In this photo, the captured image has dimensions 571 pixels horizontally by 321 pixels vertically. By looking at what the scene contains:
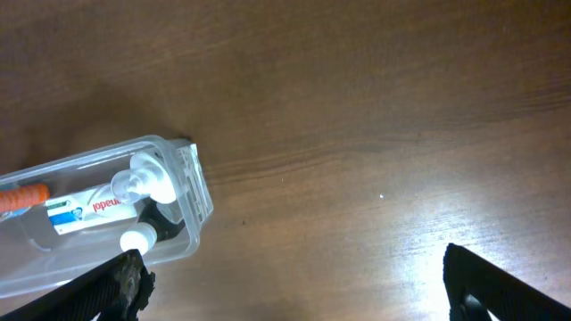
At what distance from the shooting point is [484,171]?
364 millimetres

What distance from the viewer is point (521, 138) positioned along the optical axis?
354mm

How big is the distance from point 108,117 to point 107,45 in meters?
0.094

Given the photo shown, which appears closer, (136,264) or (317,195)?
(136,264)

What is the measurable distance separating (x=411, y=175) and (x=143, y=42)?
0.387 meters

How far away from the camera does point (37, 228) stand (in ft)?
1.399

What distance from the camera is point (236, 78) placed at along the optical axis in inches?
14.57

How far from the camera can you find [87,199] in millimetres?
376

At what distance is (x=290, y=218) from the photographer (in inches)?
15.49

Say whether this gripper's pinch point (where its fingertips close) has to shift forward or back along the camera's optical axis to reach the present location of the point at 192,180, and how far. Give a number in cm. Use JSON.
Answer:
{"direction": "forward", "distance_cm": 24.5}

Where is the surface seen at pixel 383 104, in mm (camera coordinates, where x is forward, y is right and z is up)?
(361, 125, 68)

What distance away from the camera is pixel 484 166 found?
1.191 feet

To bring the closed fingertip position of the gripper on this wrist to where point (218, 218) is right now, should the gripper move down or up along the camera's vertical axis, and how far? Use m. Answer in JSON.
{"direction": "down", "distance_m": 0.047}

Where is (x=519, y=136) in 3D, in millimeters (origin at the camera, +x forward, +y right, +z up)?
(354, 293, 28)

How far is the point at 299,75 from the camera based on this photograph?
36.3cm

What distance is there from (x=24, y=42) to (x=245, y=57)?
0.301 m

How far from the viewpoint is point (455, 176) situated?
36.8cm

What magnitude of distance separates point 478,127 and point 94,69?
0.502 metres

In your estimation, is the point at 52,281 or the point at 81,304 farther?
the point at 52,281

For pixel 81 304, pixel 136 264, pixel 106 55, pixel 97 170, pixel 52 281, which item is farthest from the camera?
pixel 97 170

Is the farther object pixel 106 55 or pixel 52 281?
pixel 106 55

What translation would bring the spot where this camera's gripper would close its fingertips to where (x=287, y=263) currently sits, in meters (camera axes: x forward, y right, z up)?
(0.310, 0.007, -0.111)

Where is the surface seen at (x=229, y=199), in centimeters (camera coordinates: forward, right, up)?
(39.6, -7.3, -5.5)

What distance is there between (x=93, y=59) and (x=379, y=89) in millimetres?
375

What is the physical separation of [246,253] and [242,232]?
3.2 centimetres

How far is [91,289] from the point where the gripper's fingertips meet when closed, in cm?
5.3

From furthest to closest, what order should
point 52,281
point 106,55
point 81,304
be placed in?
point 106,55
point 52,281
point 81,304
